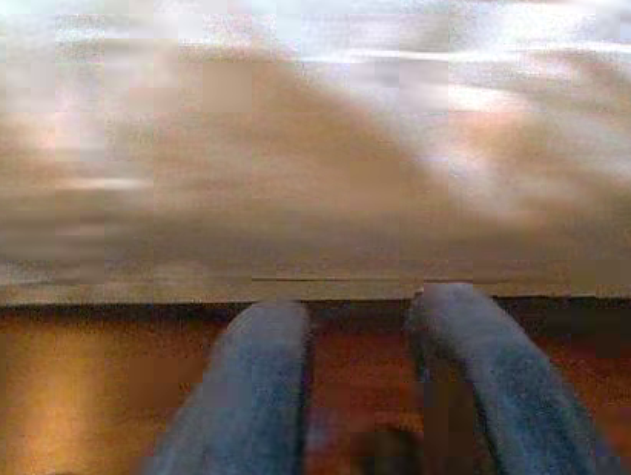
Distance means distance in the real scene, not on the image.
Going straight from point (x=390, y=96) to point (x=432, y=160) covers 1.4 inches.
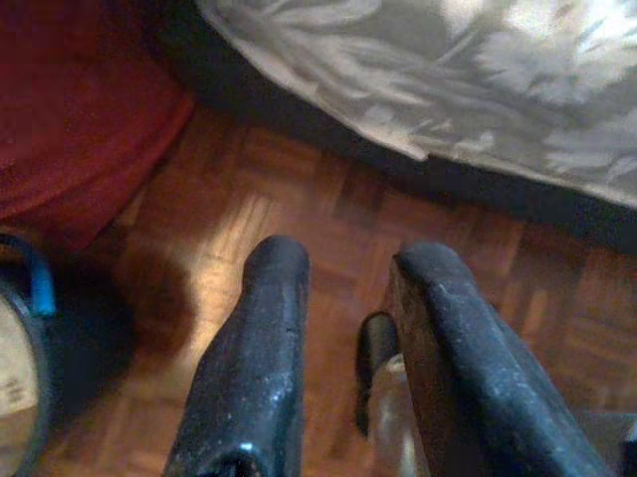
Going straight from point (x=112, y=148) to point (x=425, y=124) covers 15.9 inches.
